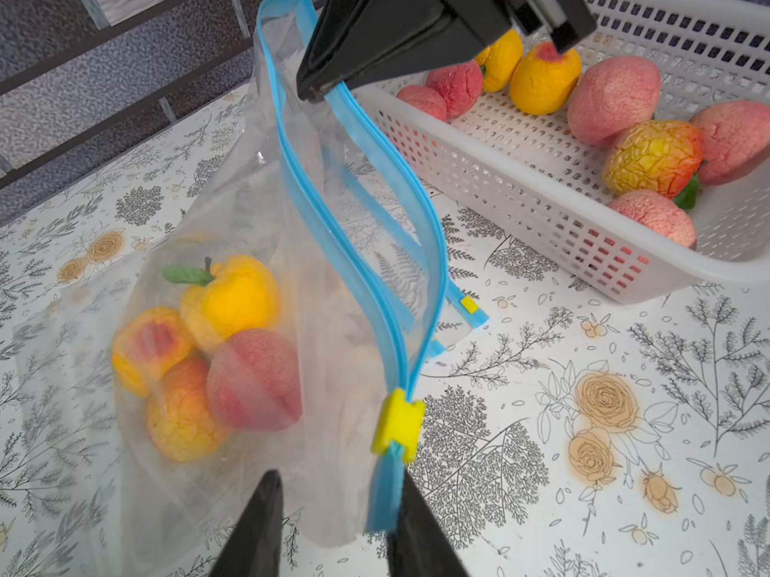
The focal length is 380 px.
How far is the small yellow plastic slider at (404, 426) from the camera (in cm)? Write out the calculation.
True size ≈ 1.0 cm
Opposite edges: (378, 419), (420, 431)
Apparent size = √((420 − 378)² + (431 − 419)²) = 44 px
Depth = focal length × true size ÷ apparent size = 380 × 1.0 ÷ 44 = 8.6 cm
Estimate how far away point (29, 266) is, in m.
0.426
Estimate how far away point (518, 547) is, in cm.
23.6
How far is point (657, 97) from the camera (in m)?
0.332
